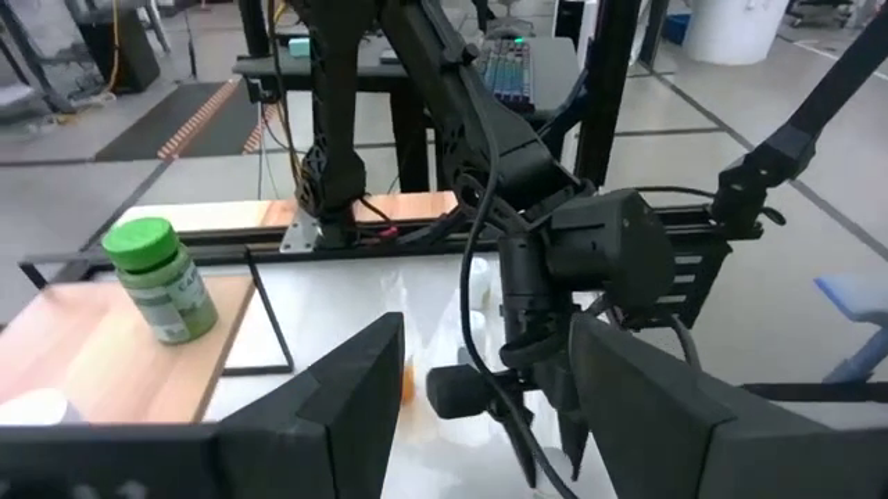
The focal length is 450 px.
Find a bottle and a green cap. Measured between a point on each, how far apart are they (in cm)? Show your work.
Bottle: at (158, 276), depth ≈ 32.3 cm
Green cap: at (140, 243), depth ≈ 31.0 cm
Difference in the image plane ≈ 2.4 cm
Depth difference = 32.3 - 31.0 = 1.3 cm
Distance = √(difference in the image plane² + depth difference²) = √(2.4² + 1.3²) = 2.7 cm
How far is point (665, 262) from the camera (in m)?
0.299
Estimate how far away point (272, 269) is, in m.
0.657
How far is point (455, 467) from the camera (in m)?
0.425
